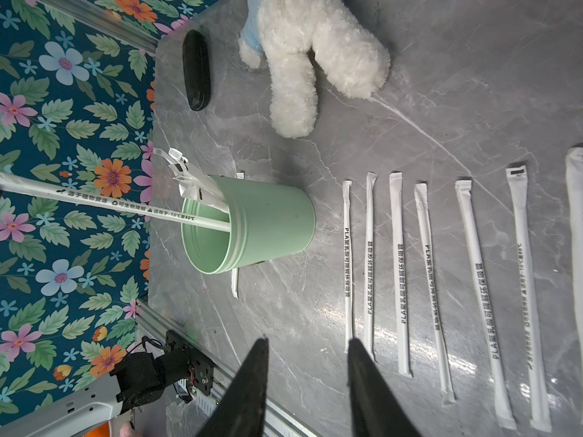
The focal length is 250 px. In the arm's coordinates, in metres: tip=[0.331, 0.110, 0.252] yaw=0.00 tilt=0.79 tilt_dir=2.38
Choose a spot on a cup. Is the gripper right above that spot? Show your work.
Cup: at (267, 223)
Going straight down, the gripper lands at: (423, 269)
Gap right in the image ≈ -0.152 m
Gap up in the image ≈ 0.050 m
Image right, in the arm's axes = (cos(yaw), sin(yaw)) = (cos(0.00), sin(0.00)) = (1.000, 0.000)
Image up, in the arm's axes = (-sin(yaw), cos(yaw)) = (0.000, 1.000)
Move = gap right * image right + gap up * image up = -0.152 * (1.000, 0.000) + 0.050 * (0.000, 1.000) = (-0.152, 0.050) m
Target = tip + move = (0.331, 0.110) + (-0.152, 0.050) = (0.179, 0.160) m
Length of the move = sqrt((-0.152)^2 + 0.050^2) = 0.160 m
Lined up (within 0.02 m)? 0.160 >= 0.02, so no
